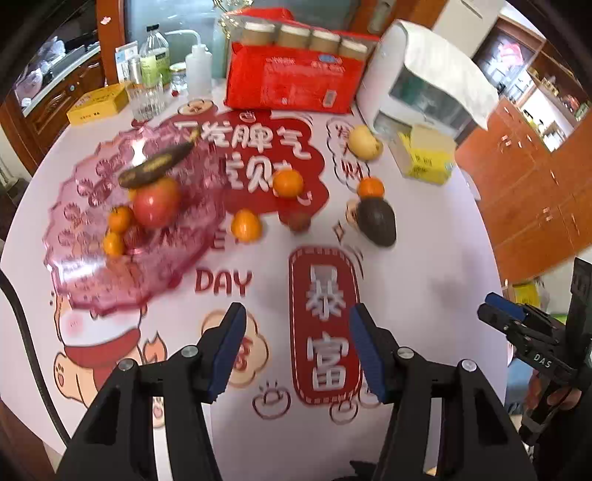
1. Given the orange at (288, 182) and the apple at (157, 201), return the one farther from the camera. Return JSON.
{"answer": "orange"}
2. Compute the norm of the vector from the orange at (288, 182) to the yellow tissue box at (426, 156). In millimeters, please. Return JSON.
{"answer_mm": 316}
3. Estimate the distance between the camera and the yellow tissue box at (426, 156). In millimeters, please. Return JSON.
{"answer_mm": 392}
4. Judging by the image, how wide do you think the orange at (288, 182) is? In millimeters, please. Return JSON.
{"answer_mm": 43}
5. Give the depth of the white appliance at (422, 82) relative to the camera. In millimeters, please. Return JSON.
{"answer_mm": 312}
